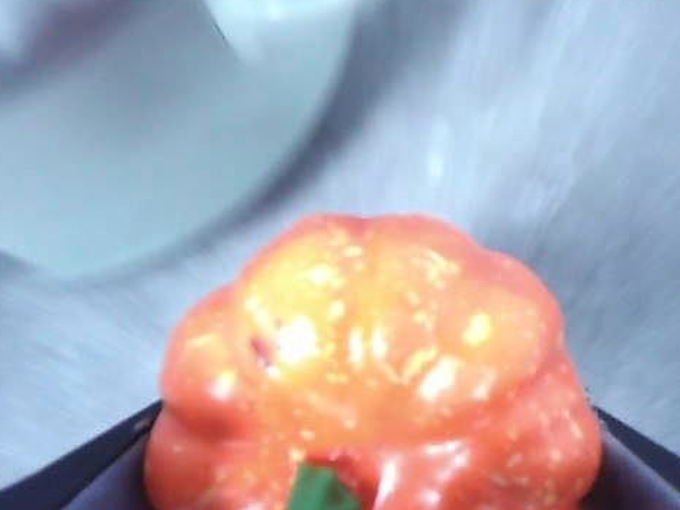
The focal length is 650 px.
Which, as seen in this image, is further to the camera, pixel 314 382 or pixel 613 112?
pixel 613 112

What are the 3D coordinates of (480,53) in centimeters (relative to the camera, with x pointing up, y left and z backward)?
(8.6, -6.0, -28.2)

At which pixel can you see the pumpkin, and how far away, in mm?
(369,430), 88 mm

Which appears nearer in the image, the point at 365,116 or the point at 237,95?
the point at 237,95

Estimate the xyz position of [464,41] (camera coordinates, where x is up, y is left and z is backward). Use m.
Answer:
(0.091, -0.053, -0.283)

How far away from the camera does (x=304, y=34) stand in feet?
0.662

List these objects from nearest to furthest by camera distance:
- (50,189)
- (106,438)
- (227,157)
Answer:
(106,438) < (50,189) < (227,157)

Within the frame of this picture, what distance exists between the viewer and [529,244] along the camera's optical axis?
0.263 m

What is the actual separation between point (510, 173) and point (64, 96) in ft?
0.580

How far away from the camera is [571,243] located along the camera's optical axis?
262 millimetres

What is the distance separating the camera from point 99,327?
275 mm

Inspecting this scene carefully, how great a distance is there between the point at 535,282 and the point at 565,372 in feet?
0.050

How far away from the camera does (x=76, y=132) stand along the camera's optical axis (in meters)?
0.164

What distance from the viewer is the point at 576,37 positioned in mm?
279

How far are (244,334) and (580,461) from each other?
0.175 ft

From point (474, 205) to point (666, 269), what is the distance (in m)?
0.080

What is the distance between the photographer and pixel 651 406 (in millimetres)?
246

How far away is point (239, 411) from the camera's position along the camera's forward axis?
0.311 feet
